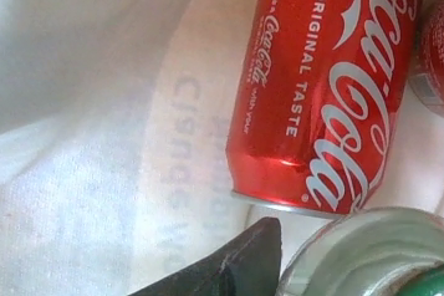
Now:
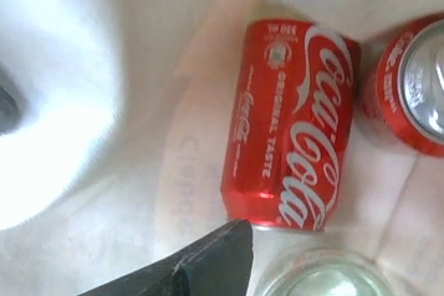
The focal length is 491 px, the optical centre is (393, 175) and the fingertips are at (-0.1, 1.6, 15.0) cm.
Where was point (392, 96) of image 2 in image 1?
out of view
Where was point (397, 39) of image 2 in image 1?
out of view
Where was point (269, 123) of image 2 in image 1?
[300, 61]
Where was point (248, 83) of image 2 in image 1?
[272, 2]
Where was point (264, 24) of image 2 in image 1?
out of view
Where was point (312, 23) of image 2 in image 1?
out of view
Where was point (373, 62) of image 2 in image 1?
out of view
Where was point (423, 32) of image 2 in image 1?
out of view
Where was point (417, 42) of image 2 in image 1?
out of view
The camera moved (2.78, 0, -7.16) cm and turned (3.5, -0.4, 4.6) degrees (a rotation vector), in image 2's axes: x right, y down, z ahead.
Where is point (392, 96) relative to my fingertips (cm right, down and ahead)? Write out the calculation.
Same point in image 1: out of view, so can't triangulate
Depth by eye ≈ 21.1 cm
Right of the camera = (x - centre x) * depth / focal length = (392 - 393) * 21.1 / 491 = 0.0 cm
Down from the camera = (y - centre y) * depth / focal length = (96 - 175) * 21.1 / 491 = -3.4 cm
From the fingertips = (right, down, depth) - fingertips = (0.0, -3.4, 21.1) - (-0.1, 1.6, 15.0) = (0.1, -5.0, 6.1) cm
Would closing now pinch that exact spot? no
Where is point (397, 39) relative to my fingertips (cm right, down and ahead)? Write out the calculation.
Same point in image 1: out of view, so can't triangulate
Depth by eye ≈ 21.5 cm
Right of the camera = (x - centre x) * depth / focal length = (397 - 393) * 21.5 / 491 = 0.2 cm
Down from the camera = (y - centre y) * depth / focal length = (39 - 175) * 21.5 / 491 = -6.0 cm
From the fingertips = (right, down, depth) - fingertips = (0.2, -6.0, 21.5) - (-0.1, 1.6, 15.0) = (0.3, -7.6, 6.5) cm
Would closing now pinch that exact spot? no
